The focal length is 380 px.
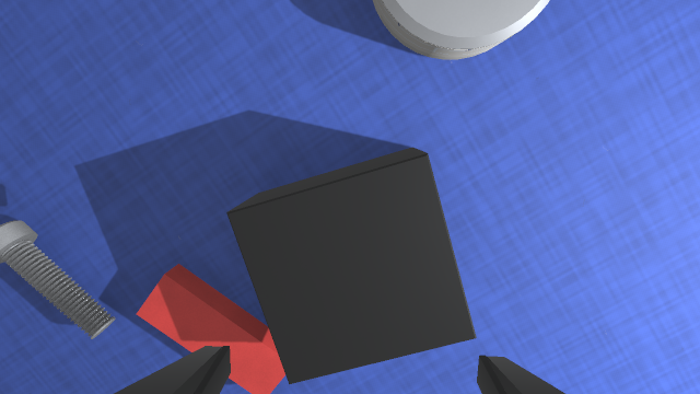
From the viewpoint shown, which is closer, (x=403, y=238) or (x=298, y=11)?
(x=403, y=238)

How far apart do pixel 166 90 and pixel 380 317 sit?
0.540ft

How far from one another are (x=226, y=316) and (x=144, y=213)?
0.077 metres

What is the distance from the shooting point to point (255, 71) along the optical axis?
20.2 cm

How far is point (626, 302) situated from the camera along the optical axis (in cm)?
21.8

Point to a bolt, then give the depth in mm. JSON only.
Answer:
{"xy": [49, 278], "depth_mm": 211}

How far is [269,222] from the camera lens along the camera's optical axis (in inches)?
6.44

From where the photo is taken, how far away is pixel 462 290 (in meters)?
0.166

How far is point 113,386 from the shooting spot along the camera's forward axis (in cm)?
24.2

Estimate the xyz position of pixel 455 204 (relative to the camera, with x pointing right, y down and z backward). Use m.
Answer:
(0.059, 0.004, -0.211)

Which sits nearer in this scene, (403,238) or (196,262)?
(403,238)

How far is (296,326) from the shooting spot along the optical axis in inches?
6.78

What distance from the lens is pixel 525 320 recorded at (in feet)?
0.730

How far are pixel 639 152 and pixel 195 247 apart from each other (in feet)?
0.833

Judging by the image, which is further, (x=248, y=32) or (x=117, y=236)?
(x=117, y=236)

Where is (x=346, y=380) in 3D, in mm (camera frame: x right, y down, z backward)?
(-2, 114, -234)

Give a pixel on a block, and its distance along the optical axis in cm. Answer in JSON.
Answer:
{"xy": [214, 324], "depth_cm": 21.3}

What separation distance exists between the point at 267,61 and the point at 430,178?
4.35 inches

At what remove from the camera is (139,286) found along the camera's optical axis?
0.228 metres

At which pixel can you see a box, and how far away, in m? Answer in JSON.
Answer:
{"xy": [353, 266], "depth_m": 0.166}
